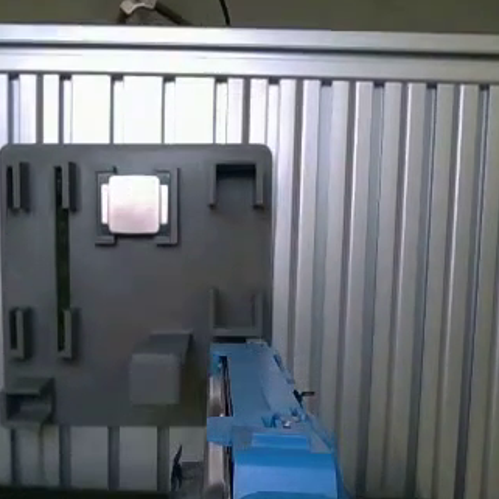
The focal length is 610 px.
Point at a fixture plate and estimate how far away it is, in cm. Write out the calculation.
Location: (137, 324)
Edge pixels: (135, 145), (135, 425)
Apparent size = 425 - 145 = 280 px
True size ≈ 21.5 cm
Distance from the camera = focal length * true size / apparent size = 610 * 21.5 / 280 = 46.8 cm
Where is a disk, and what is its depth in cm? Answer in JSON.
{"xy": [269, 448], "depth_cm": 10.6}
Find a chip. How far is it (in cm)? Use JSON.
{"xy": [134, 204], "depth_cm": 44.6}
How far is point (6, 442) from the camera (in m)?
0.48
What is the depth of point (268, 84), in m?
0.46
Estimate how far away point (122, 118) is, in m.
0.46
